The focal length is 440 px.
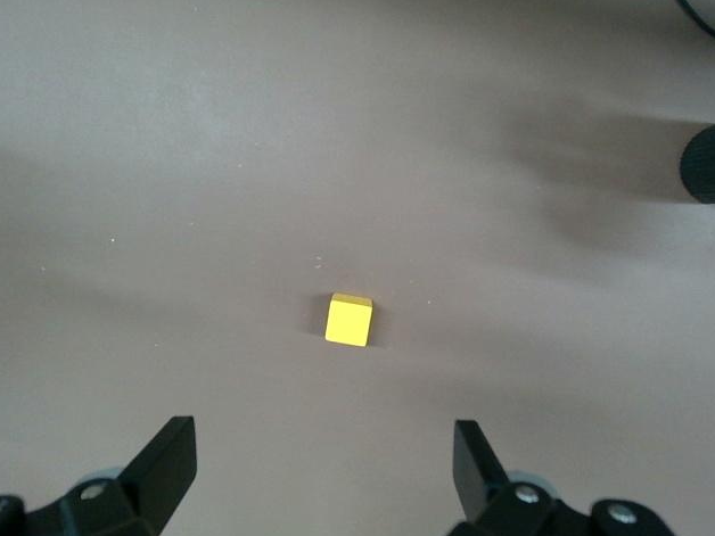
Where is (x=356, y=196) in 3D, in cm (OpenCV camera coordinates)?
(-0.1, -8.8, 54.5)

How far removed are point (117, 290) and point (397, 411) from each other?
399 mm

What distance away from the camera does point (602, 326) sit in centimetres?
56.1

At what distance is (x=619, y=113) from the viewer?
52.3 centimetres

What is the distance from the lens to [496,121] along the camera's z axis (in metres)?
0.53

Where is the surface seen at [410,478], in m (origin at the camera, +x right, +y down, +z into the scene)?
(0.072, 0.288, 0.597)

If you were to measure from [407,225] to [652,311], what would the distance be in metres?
0.33

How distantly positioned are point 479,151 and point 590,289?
0.22 metres

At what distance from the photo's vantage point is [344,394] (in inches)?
22.91

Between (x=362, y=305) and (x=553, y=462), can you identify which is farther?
(x=553, y=462)

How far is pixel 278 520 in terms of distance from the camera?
0.61 metres

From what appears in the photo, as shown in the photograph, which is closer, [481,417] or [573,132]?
[573,132]

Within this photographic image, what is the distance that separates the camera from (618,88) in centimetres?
51.9

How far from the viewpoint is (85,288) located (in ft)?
1.87

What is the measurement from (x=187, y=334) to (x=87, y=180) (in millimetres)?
230

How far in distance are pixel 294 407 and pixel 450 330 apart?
23.1 centimetres

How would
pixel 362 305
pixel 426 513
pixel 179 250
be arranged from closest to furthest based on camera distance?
pixel 362 305 < pixel 179 250 < pixel 426 513

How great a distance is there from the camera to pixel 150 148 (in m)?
0.54

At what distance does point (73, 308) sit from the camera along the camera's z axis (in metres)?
0.57

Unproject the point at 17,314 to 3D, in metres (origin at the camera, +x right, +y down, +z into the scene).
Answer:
(-0.448, 0.062, 0.576)

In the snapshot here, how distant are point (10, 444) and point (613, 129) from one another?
891 millimetres

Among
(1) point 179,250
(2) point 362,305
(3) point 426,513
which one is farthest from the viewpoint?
(3) point 426,513

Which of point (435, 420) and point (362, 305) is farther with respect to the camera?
point (435, 420)
